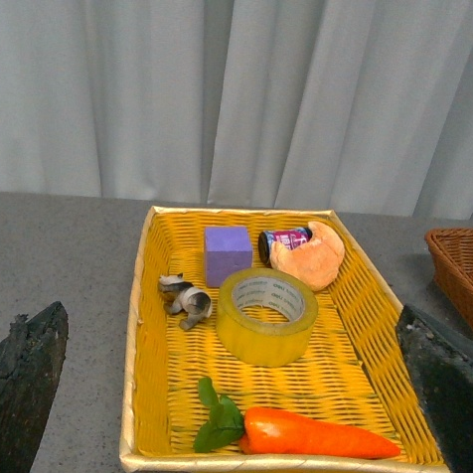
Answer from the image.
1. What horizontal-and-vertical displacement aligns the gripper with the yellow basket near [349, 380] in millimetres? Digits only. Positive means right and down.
[156, 263]
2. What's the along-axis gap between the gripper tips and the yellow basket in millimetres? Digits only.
207
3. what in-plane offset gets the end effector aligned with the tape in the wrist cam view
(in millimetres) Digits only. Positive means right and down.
[73, 224]
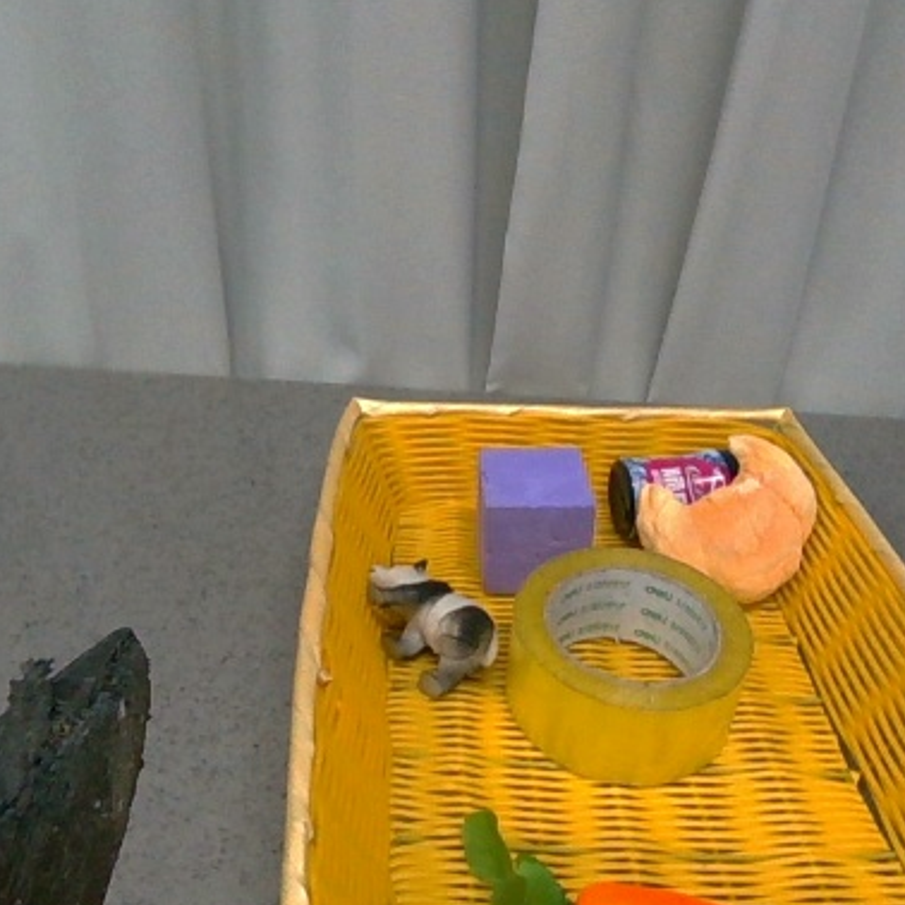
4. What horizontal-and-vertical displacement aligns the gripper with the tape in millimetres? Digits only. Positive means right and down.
[73, 224]
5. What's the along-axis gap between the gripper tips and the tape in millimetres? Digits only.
219
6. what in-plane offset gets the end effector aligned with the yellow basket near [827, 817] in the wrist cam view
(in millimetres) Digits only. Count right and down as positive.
[156, 262]
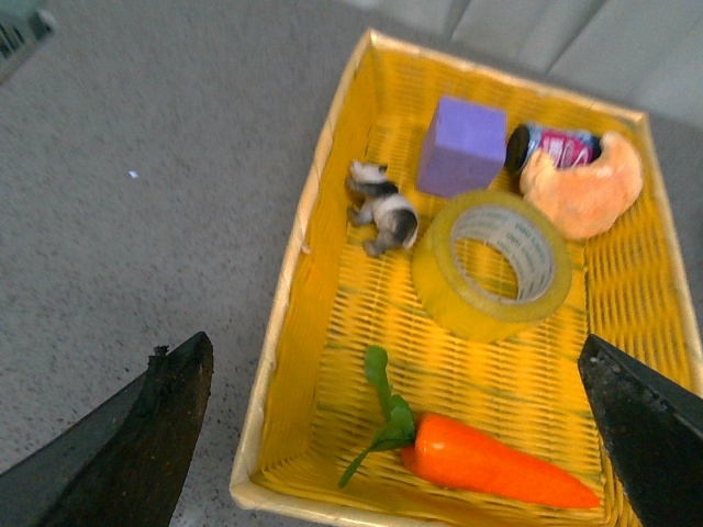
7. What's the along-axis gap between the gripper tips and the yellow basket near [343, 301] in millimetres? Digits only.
194
